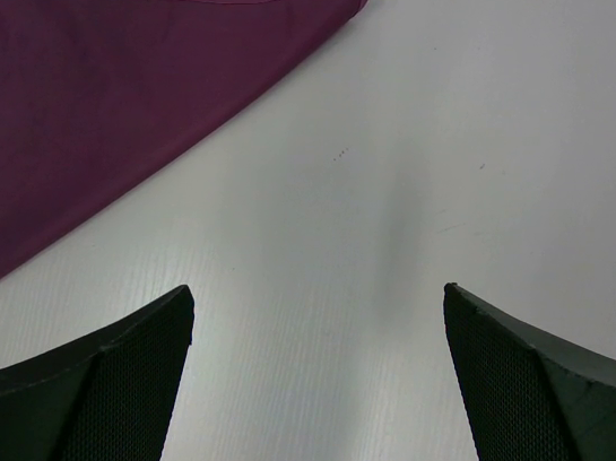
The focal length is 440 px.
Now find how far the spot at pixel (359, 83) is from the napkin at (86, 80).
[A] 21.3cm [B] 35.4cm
A
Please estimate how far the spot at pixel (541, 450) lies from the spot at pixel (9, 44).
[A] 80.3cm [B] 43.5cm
B
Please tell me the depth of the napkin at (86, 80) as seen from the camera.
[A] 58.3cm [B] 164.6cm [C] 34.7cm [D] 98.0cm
C
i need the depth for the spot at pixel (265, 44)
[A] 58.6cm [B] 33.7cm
B
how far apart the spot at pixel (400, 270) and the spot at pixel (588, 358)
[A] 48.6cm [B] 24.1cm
B
